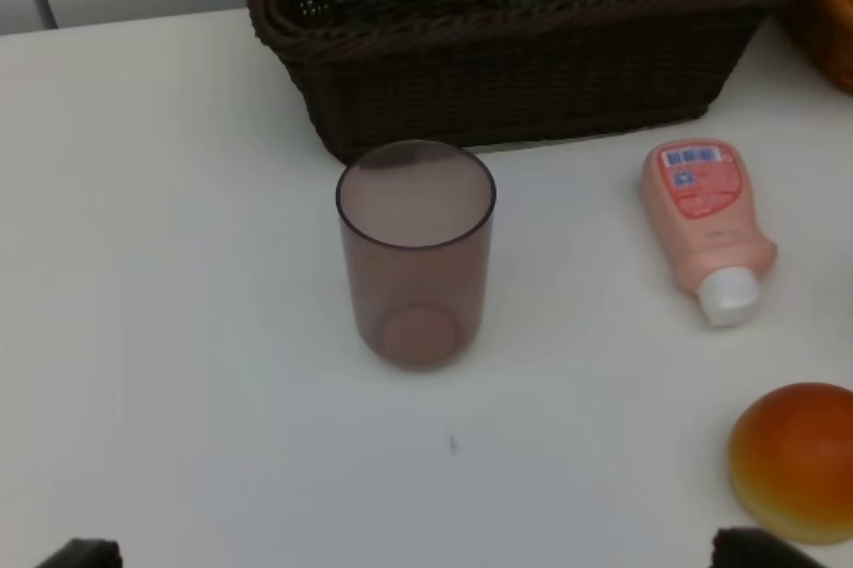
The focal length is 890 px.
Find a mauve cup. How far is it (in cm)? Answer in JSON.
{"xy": [416, 255], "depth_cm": 35.9}
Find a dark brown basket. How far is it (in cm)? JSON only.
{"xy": [500, 61], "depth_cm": 46.7}
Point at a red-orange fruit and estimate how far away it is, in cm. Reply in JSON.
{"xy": [799, 459], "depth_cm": 35.0}
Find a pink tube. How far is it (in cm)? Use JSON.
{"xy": [707, 222], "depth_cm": 44.4}
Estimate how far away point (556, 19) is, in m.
0.443
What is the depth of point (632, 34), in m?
0.462
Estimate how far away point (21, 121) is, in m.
0.560
